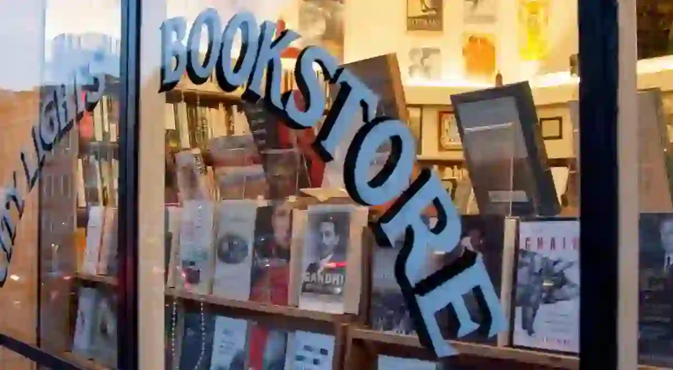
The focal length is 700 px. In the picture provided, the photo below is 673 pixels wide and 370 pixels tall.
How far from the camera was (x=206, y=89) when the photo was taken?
72.7 inches

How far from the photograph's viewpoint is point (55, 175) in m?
2.49

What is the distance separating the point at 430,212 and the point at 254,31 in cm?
61

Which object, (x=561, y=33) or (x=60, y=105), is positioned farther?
(x=60, y=105)

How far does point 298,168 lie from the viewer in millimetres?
1737

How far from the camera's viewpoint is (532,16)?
100 inches

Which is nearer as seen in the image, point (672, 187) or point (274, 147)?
point (672, 187)

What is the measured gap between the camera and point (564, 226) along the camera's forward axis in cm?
121

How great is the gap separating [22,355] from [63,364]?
462 mm

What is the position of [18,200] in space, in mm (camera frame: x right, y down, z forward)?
(-1199, 60, 2652)

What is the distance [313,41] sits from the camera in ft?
5.21

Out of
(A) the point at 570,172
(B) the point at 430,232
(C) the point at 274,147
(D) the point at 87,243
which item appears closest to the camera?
(A) the point at 570,172

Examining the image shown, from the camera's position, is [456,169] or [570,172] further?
[456,169]

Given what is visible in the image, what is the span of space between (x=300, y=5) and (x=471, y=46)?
156cm

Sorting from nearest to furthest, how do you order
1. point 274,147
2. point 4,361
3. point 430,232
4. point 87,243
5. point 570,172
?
point 570,172 < point 430,232 < point 274,147 < point 87,243 < point 4,361

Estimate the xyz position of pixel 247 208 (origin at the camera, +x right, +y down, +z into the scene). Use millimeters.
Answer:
(-231, 60, 1823)

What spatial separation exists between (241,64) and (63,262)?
4.30 feet

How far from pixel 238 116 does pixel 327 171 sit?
1.29 feet

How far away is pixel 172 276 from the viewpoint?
1897 mm

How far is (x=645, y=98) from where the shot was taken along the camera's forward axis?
112cm

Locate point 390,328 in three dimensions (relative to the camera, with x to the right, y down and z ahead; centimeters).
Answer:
(11, 30, 147)

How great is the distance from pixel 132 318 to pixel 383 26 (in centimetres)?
115

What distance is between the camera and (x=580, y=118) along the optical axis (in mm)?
1036
